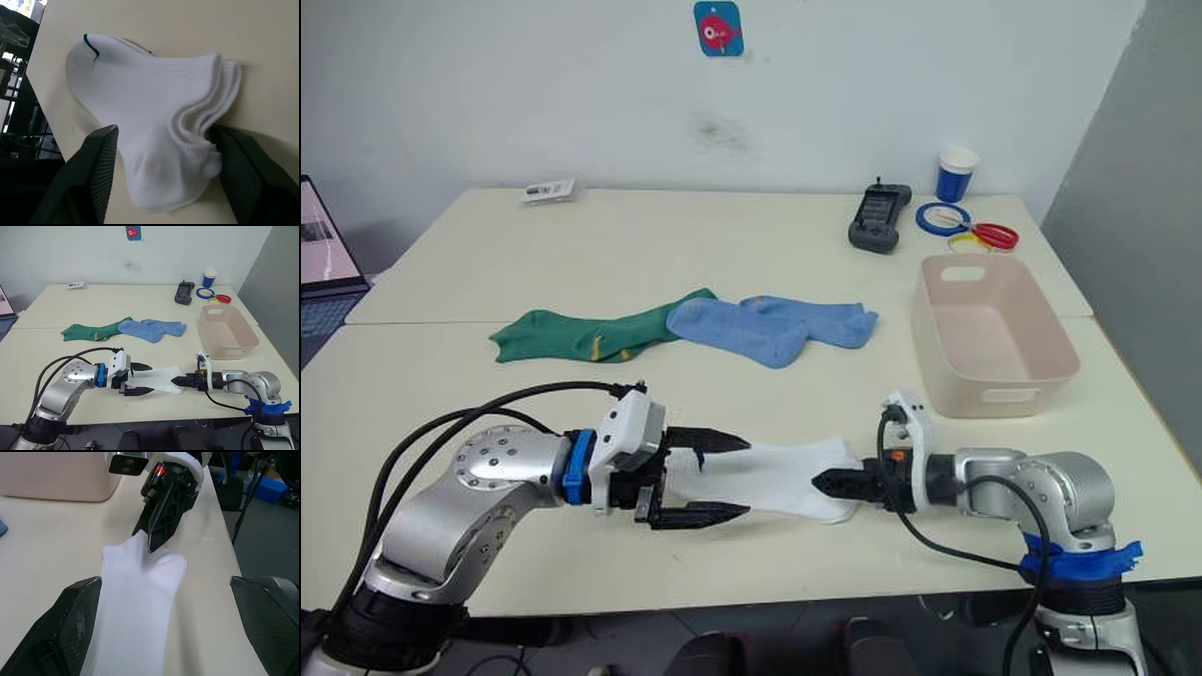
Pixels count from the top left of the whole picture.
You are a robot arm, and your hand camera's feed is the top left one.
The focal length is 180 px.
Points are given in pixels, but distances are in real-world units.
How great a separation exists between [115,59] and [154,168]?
0.126 m

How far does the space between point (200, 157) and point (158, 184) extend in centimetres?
2.9

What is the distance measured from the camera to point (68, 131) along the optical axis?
0.844 feet

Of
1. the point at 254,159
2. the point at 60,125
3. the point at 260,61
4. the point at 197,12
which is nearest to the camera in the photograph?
the point at 254,159

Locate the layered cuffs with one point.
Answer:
[210,121]

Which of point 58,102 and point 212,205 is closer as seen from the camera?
point 212,205

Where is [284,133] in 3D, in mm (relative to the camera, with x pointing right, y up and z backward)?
(58, -10, -78)

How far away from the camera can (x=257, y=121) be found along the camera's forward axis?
0.084 meters

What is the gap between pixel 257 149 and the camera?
0.075m

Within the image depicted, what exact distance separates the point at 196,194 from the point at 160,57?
9.7cm

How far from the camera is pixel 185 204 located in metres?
0.093

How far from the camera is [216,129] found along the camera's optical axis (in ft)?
0.293

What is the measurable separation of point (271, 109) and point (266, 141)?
0.58 inches

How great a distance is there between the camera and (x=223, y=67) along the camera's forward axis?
9.5cm

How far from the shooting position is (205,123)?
9.2 centimetres

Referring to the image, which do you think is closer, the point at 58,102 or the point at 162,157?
the point at 162,157

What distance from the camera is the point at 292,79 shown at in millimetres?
81

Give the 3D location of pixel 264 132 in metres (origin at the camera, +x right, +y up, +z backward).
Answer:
(0.052, -0.010, -0.082)
